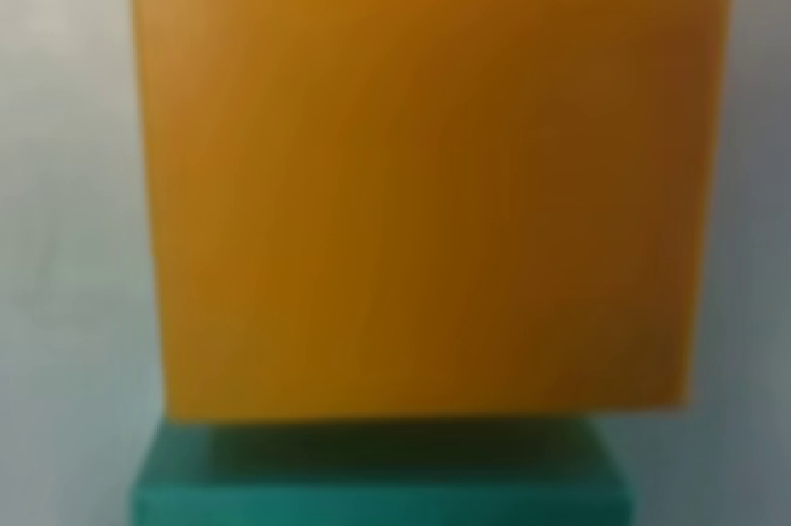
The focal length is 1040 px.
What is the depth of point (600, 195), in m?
0.076
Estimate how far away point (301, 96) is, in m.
0.073
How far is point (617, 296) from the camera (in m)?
0.079
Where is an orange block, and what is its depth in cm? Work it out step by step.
Position in the image: (433, 140)
Edges: (149, 174), (709, 174)
Span in pixels = 709 - 149 = 560 px
Real span ≈ 4.1 cm
Distance = focal length × real span / span in pixels = 1040 × 4.1 / 560 = 7.6 cm
